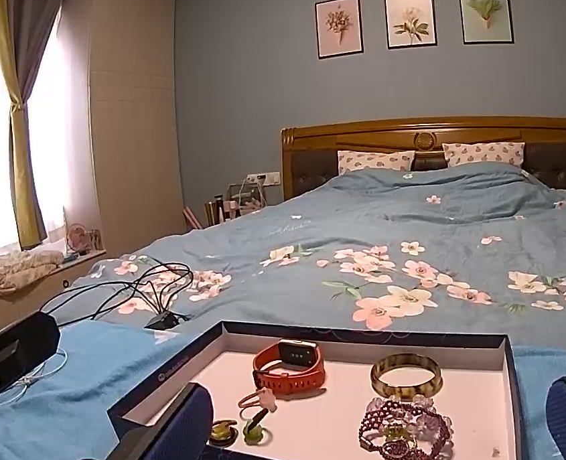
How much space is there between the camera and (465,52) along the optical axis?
204.6 centimetres

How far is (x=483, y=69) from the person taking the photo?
6.628 ft

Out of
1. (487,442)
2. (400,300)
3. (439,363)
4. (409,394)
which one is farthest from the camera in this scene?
(400,300)

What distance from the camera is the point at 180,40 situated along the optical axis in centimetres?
293.7

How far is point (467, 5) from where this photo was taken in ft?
6.489

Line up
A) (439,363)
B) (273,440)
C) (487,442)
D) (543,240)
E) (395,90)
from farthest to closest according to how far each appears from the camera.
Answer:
(395,90)
(543,240)
(439,363)
(273,440)
(487,442)

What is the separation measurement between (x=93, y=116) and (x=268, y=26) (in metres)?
1.280

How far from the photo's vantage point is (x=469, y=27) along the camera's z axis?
2002mm

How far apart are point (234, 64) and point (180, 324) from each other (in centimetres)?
238.8

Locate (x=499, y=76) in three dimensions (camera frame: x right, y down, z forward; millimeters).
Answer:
(1165, -908, 1984)

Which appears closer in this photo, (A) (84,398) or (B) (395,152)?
(A) (84,398)

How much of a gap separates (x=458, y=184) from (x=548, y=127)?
68.7 cm

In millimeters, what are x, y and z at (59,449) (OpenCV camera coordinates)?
(-203, 174, 279)

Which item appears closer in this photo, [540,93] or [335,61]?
[540,93]

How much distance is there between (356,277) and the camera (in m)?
0.726

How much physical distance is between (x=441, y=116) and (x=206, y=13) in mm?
1906

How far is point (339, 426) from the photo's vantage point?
0.932ft

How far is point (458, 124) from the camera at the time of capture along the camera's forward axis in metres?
2.087

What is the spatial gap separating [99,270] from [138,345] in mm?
834

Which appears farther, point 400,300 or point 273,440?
point 400,300

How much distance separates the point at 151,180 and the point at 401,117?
68.99 inches

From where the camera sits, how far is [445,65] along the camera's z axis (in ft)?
6.944

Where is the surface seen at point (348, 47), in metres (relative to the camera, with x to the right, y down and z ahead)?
(0.355, -1.138, 2.366)
